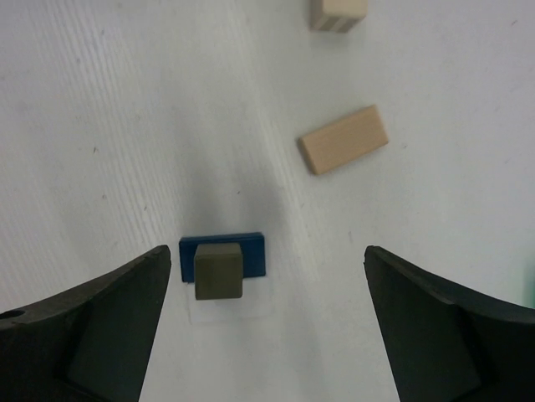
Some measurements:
Q: Exercise: find the lateral displacement from the fingertips to the flat dark blue wooden slab located at x=251, y=249.
A: left by 1.5cm
Q: If the gripper were to line up with the tan oblong wooden block located at x=343, y=139, would it shift left or right?
A: right
Q: Do you know how far the fingertips are from the small tan wooden cube located at x=219, y=271?
A: 5.9cm
Q: fingertips to the tan oblong wooden block located at x=343, y=139, forward component along the gripper's pointing direction only?
A: 9.8cm
Q: The flat dark blue wooden slab located at x=251, y=249: still ahead of the fingertips after they advance 7.5cm in the direction they face? Yes or no?
A: no
